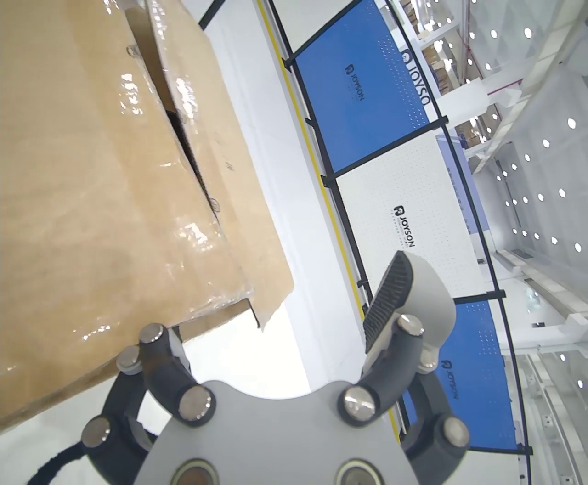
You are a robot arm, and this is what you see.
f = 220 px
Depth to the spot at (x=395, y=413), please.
It's about 2.22 m away.

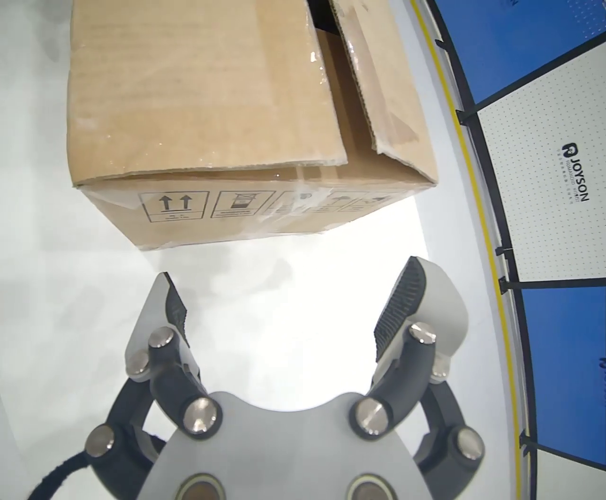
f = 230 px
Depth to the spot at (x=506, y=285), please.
It's about 1.87 m away.

